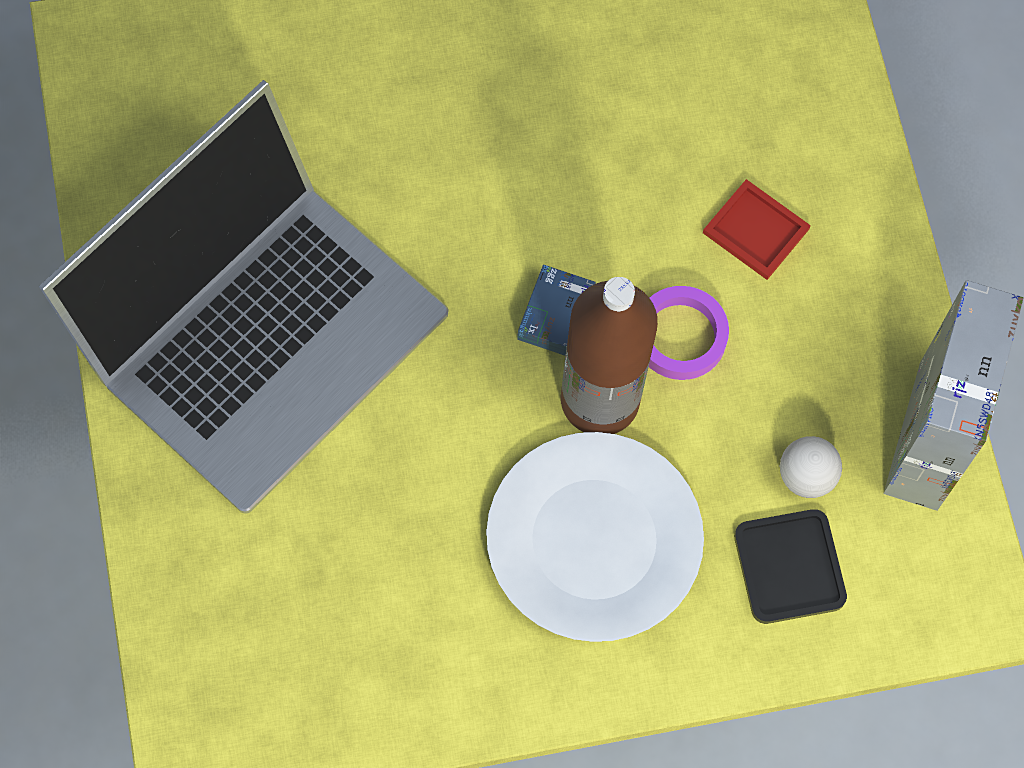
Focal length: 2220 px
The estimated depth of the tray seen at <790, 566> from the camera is 238 centimetres.
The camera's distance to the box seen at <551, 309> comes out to 245 centimetres.
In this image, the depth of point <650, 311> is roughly 222 centimetres.
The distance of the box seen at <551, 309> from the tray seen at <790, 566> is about 38 centimetres.
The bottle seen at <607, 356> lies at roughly 221 centimetres from the camera.
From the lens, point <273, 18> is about 260 centimetres away.
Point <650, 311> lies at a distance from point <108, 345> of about 60 centimetres.
